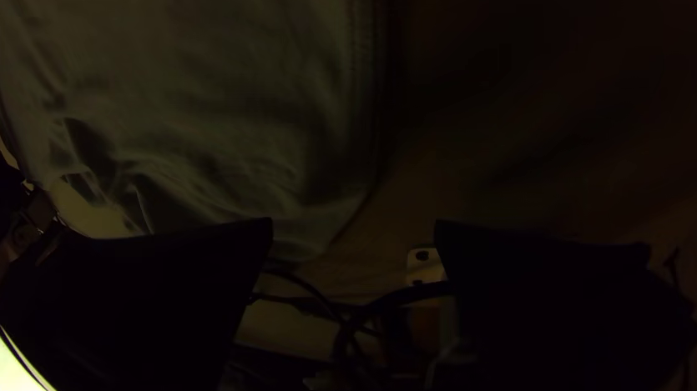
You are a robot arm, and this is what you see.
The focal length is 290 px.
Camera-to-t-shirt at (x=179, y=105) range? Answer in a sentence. Looking through the camera, the t-shirt at (x=179, y=105) is about 0.105 m away.
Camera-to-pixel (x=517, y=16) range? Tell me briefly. Looking through the camera, pixel (x=517, y=16) is about 0.063 m away.
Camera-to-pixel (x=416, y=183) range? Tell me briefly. Looking through the camera, pixel (x=416, y=183) is about 0.121 m away.
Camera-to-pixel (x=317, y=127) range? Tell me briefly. Looking through the camera, pixel (x=317, y=127) is about 0.102 m away.
